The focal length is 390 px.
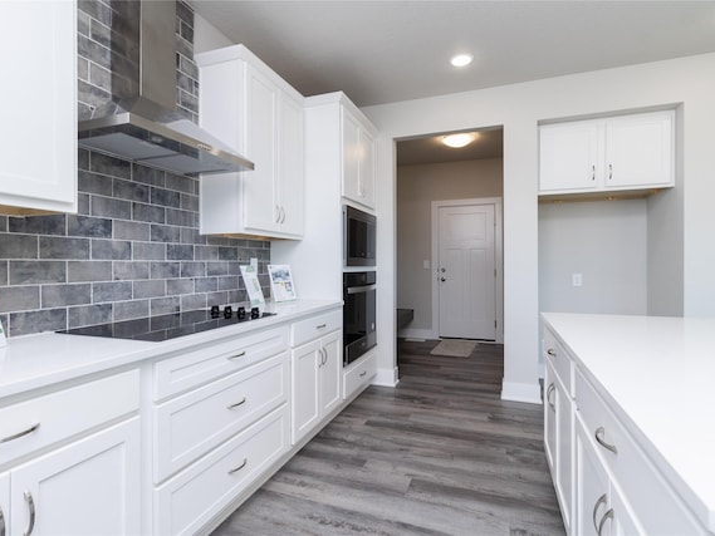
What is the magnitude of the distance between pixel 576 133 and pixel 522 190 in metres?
0.63

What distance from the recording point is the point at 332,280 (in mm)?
2916

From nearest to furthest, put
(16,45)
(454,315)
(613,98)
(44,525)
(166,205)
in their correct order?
(44,525)
(16,45)
(166,205)
(613,98)
(454,315)

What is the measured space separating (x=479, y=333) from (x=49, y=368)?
17.7 feet

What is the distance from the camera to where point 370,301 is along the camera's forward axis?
348 cm

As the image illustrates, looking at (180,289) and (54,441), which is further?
(180,289)

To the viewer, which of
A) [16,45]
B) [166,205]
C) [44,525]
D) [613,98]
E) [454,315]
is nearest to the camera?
[44,525]

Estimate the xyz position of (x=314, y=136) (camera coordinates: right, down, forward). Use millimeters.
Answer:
(-327, -1008, 3008)

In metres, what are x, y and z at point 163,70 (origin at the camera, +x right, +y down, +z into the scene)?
(-0.98, -1.00, 1.98)

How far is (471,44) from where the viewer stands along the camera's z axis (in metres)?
2.74

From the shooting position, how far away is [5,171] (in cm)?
117

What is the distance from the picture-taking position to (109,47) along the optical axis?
1.79 meters

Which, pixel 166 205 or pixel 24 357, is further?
pixel 166 205

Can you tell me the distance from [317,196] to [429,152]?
8.99 ft

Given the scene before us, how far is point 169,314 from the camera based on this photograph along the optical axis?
2100mm

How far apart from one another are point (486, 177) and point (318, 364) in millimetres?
4224

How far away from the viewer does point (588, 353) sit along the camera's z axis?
1.30 metres

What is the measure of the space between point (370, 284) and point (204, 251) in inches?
60.3

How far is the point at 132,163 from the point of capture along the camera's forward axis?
1.90m

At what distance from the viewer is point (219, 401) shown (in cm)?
163

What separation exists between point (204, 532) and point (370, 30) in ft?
9.50

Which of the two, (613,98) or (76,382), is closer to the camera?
(76,382)

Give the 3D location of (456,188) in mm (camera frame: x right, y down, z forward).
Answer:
(1455, -1161, 5798)
